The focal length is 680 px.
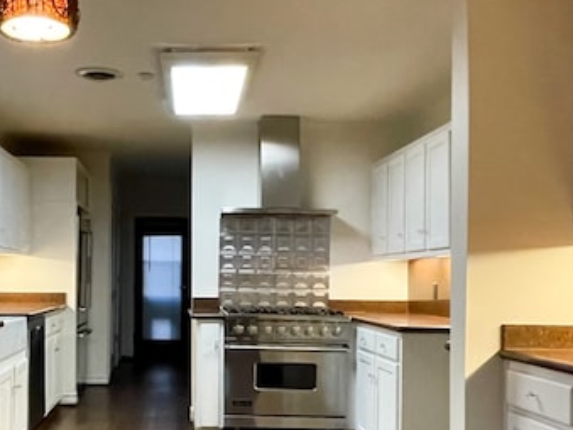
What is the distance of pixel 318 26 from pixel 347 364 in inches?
97.5

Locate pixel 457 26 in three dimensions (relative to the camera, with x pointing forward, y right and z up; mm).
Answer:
(3079, 706, 789)

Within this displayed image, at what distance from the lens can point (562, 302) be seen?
9.54 ft

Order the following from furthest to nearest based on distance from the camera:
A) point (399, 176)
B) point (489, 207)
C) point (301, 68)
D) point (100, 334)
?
point (100, 334) → point (399, 176) → point (301, 68) → point (489, 207)

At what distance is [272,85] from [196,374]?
214cm

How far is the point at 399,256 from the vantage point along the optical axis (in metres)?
5.10

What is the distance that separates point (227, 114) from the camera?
17.1 ft

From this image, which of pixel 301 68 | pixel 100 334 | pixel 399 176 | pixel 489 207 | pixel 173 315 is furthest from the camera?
pixel 173 315

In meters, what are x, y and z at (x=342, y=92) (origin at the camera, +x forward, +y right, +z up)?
(4.84, 0.37, 0.83)

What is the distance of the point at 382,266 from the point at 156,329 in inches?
205

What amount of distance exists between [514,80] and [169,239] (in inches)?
298

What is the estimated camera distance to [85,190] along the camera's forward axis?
6667 mm

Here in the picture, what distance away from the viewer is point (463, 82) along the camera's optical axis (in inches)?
117

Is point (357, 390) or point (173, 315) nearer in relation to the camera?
point (357, 390)

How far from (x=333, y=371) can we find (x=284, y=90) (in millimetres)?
2015

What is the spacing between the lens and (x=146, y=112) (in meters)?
5.27

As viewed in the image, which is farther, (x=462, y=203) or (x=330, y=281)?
(x=330, y=281)

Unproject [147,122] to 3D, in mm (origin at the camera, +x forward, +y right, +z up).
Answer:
(5626, -1162, 767)

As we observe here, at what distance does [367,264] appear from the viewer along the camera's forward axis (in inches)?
225

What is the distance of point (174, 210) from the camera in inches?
373

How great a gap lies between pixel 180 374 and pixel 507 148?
18.8ft

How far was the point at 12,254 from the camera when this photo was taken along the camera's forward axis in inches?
222

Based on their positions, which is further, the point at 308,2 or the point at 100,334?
the point at 100,334
